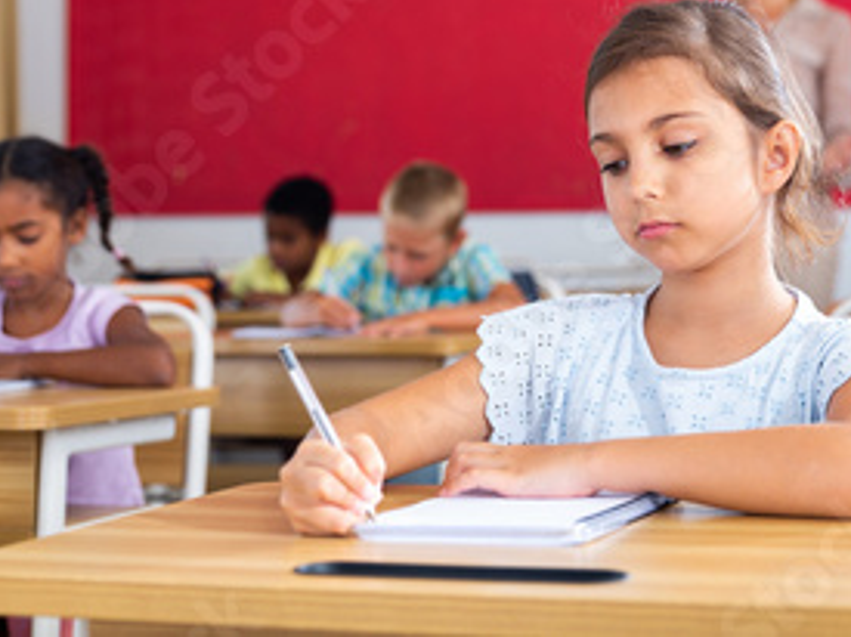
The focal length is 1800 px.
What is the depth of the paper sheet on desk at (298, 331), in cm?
390.2
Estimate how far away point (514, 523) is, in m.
1.25
